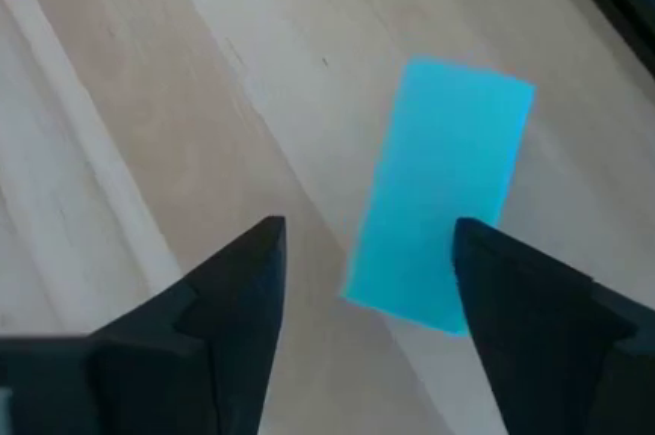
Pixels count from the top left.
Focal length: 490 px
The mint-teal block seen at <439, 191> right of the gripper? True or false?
True.
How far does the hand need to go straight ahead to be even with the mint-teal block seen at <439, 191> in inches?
0.7 inches.
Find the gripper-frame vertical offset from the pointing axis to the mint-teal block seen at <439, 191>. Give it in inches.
0.2 inches up.
